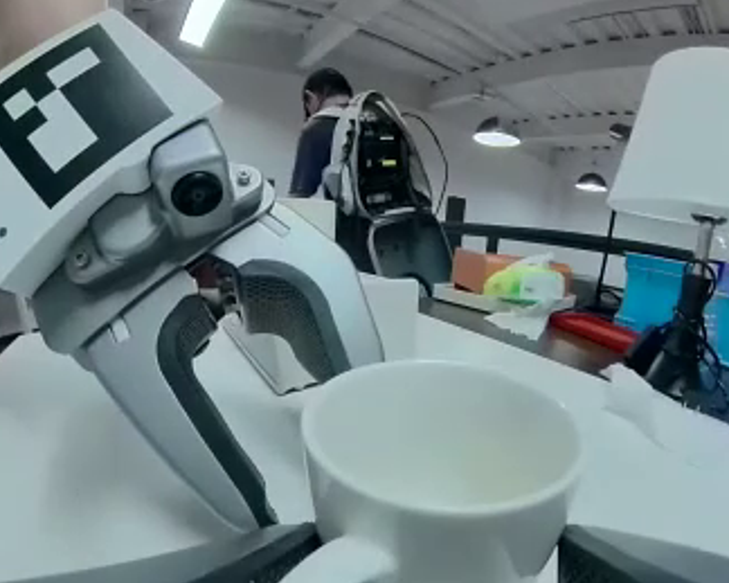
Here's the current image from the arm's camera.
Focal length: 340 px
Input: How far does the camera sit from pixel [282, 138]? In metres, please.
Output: About 3.91 m from the camera.
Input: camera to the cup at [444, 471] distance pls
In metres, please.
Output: It's 0.10 m away.
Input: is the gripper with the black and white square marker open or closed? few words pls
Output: Open, fingers apart
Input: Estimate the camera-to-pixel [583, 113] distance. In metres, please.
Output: About 4.13 m.
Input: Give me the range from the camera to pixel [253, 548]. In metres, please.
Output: It's roughly 0.06 m from the lens.
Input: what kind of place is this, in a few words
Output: Indoor workspace or lab
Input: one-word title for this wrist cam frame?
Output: Robotics
